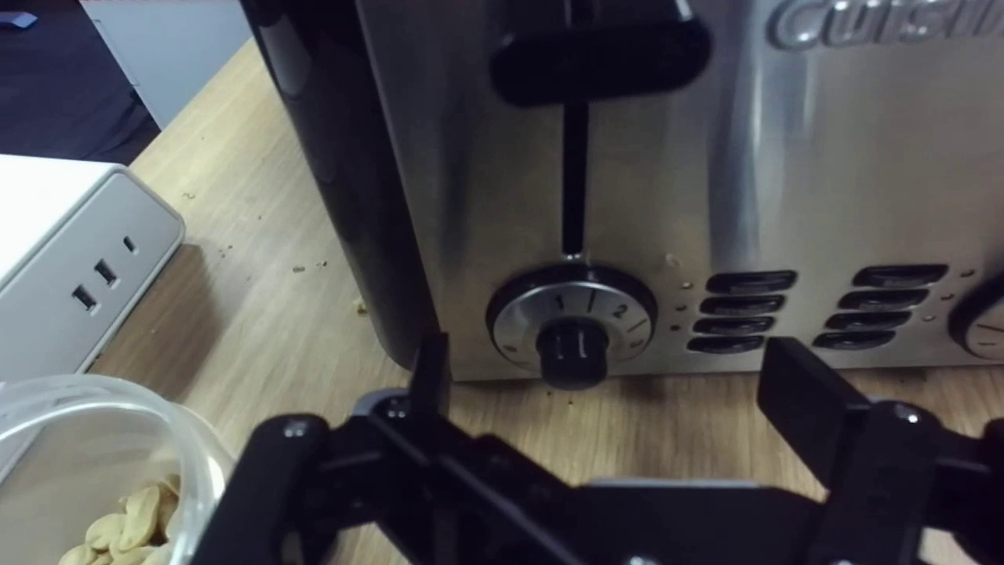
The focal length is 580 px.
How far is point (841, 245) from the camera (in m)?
0.15
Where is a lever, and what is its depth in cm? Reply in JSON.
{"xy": [599, 62], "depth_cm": 10.6}
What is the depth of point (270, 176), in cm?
30.7
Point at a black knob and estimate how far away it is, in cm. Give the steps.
Pixel: (574, 354)
Edges: (572, 318), (572, 389)
Span in pixels = 389 − 318 = 71 px
Actual span ≈ 2.1 cm
Distance = focal length × actual span ÷ span in pixels = 580 × 2.1 ÷ 71 = 17.2 cm
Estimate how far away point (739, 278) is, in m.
0.16
